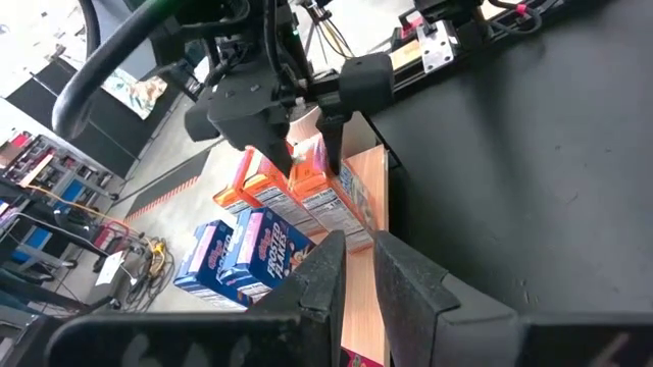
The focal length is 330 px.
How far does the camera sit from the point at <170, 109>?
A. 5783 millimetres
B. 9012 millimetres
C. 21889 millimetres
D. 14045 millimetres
A. 5783 millimetres
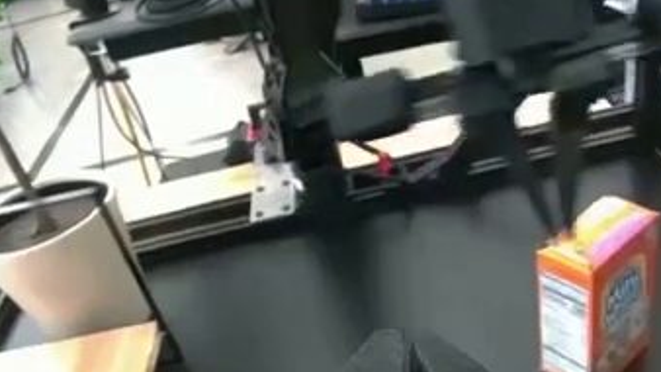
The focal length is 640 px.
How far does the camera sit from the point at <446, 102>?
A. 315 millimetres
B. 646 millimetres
A. 315 millimetres
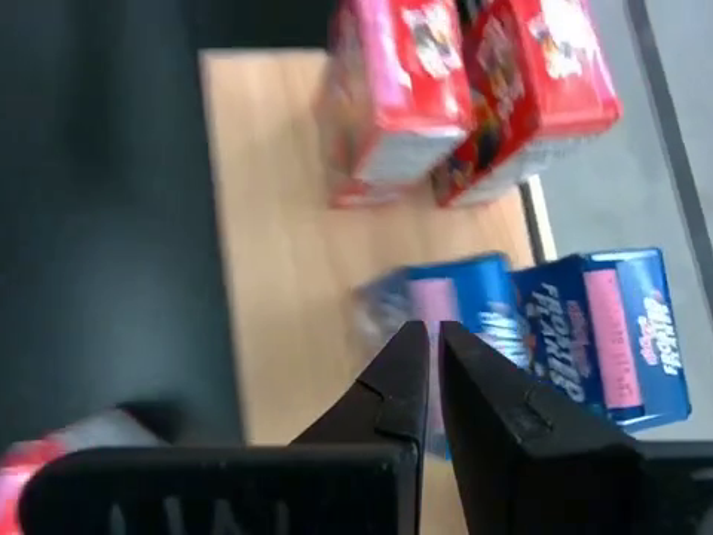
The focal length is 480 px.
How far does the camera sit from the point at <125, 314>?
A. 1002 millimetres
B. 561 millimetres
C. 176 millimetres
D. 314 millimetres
D. 314 millimetres
